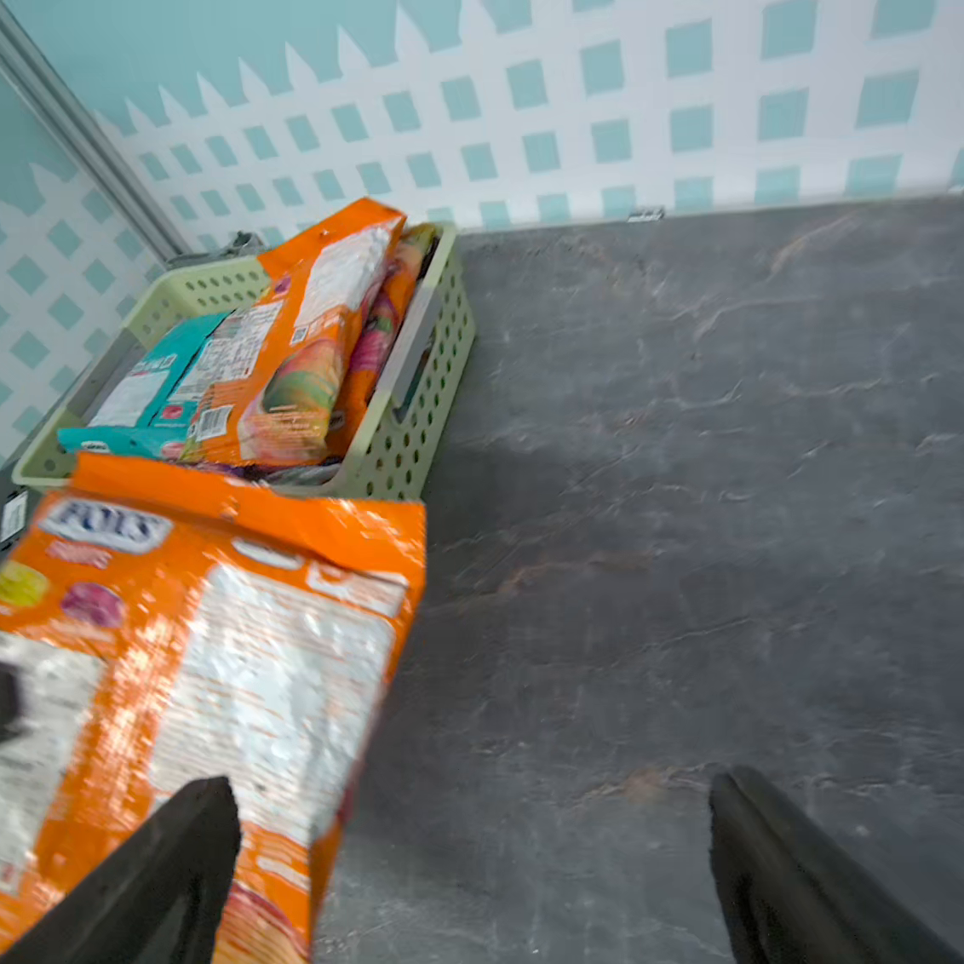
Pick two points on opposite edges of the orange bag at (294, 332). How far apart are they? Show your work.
Physical size ≈ 16.7 cm
Endpoints: (251, 464), (334, 214)
Size in the image = √((334 - 251)² + (464 - 214)²) = 263 px
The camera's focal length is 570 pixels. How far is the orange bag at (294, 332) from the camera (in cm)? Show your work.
Depth = focal length · physical size / size in the image = 570 · 16.7 / 263 = 36.2 cm
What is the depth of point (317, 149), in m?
0.576
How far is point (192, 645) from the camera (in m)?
0.171
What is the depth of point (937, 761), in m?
0.216
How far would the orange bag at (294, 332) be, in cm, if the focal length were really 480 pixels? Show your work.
Depth = focal length · physical size / size in the image = 480 · 16.7 / 263 = 30.5 cm
